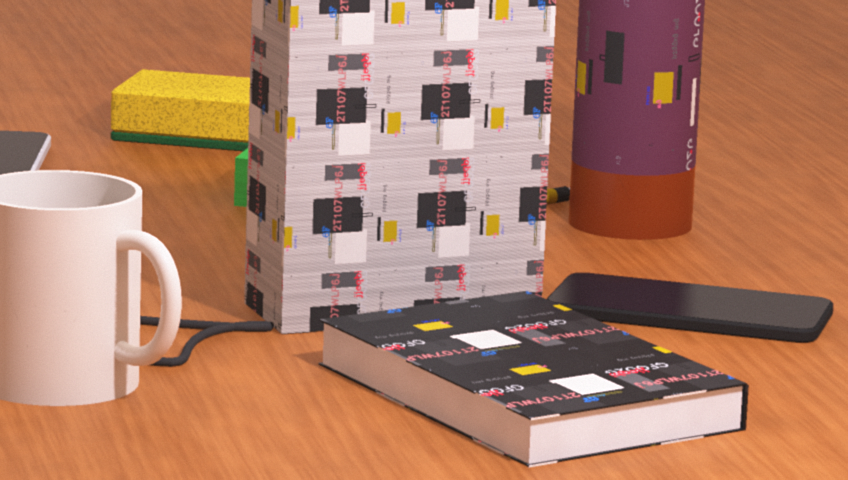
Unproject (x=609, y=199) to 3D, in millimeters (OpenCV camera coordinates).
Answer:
(112, -24, 2175)

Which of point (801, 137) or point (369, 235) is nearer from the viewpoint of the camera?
point (369, 235)

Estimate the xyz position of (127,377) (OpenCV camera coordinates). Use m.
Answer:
(-0.151, 0.070, 1.827)

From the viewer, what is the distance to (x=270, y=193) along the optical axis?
1950mm

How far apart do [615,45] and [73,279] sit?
482 millimetres

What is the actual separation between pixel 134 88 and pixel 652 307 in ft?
1.696

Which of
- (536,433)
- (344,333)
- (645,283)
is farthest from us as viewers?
(645,283)

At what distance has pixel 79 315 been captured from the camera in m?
1.797

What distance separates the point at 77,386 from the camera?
1806 millimetres

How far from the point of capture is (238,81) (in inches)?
95.06

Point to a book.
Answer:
[533,377]

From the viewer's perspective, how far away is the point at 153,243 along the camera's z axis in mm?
1789

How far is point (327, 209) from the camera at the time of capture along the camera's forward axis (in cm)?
193.7

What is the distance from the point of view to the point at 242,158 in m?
2.214

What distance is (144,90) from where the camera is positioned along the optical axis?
237.6cm

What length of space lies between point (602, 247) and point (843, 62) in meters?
0.628

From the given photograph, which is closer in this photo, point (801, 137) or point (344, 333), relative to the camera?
point (344, 333)

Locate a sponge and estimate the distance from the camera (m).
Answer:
(182, 110), 2.368 m

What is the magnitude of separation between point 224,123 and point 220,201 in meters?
0.142
